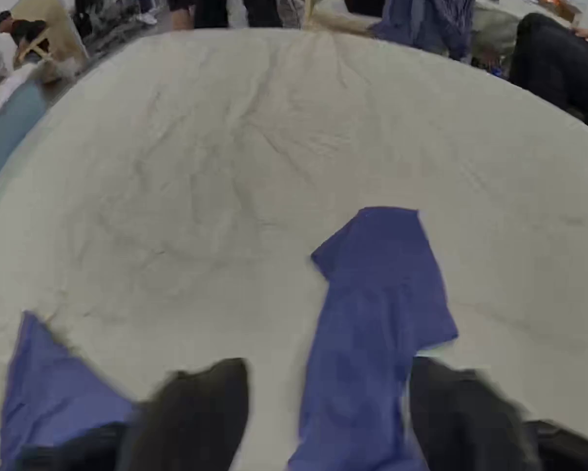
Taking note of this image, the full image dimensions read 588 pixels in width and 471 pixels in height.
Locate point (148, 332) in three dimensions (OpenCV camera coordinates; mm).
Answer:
(-147, 94, 244)

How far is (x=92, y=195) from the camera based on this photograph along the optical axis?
0.35 m

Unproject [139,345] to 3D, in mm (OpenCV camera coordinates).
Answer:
(-157, 106, 239)

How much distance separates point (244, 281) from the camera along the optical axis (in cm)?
25.8

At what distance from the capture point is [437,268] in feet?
0.77

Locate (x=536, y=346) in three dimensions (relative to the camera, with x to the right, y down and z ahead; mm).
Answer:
(230, 108, 182)

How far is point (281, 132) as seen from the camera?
35.1 cm

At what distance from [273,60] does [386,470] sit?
1.995 ft

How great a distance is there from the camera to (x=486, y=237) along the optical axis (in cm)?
24.4

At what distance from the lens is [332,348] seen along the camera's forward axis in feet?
0.69

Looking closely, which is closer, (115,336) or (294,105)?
(115,336)

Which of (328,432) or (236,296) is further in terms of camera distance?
(236,296)

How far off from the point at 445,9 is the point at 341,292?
0.78m

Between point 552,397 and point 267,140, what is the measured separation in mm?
439

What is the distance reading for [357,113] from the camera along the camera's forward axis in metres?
0.35

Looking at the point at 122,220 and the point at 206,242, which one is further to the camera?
the point at 122,220

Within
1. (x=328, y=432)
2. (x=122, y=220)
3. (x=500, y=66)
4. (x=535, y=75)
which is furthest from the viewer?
(x=500, y=66)

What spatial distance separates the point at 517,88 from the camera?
376mm

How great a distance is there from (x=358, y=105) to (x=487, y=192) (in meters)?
0.21

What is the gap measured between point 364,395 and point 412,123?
33.4cm

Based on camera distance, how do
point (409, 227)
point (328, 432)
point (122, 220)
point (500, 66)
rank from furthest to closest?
point (500, 66) → point (122, 220) → point (409, 227) → point (328, 432)

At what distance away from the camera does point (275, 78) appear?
1.392ft

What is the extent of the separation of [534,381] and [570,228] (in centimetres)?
20.7
